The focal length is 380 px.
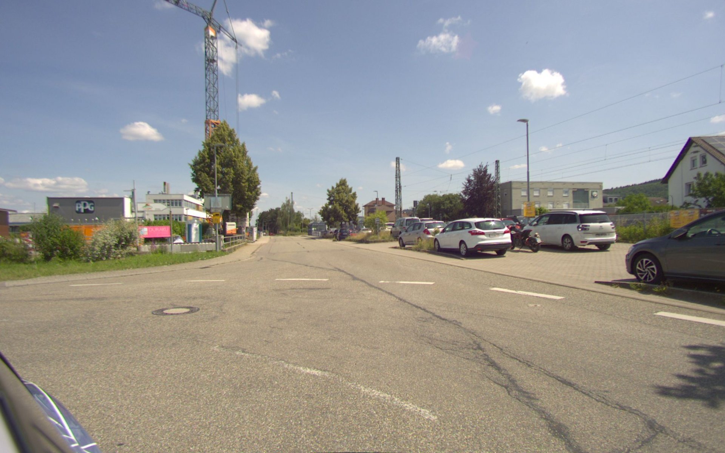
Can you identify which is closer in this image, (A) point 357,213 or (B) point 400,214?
(B) point 400,214

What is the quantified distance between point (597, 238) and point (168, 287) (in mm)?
15319

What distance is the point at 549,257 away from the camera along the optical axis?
45.8 ft

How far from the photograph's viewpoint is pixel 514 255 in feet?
50.3

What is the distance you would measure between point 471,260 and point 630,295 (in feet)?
23.8

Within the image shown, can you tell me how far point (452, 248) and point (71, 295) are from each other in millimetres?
12806

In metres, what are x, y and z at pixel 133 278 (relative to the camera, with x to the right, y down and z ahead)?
(-7.56, 1.75, 12.75)

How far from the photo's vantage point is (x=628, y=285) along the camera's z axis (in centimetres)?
729

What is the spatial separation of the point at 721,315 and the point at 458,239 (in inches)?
390

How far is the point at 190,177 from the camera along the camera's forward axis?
118ft

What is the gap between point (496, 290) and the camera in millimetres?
8008

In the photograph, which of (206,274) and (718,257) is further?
(206,274)

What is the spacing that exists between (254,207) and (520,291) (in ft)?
102

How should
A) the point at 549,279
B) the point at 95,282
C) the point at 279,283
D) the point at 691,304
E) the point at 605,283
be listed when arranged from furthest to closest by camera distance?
the point at 95,282 → the point at 279,283 → the point at 549,279 → the point at 605,283 → the point at 691,304

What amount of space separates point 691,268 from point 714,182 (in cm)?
3594

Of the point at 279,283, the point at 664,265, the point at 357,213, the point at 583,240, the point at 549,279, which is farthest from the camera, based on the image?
the point at 357,213

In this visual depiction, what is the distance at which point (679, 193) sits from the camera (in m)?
43.9

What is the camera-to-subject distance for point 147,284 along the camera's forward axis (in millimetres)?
10883

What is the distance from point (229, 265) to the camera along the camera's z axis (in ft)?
57.6

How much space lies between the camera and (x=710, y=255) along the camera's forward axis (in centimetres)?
618

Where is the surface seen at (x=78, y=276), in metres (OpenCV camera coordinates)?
(-9.75, 1.76, 13.18)

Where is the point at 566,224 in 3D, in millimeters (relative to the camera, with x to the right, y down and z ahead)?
(8802, -43, 15820)

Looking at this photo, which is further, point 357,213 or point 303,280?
point 357,213
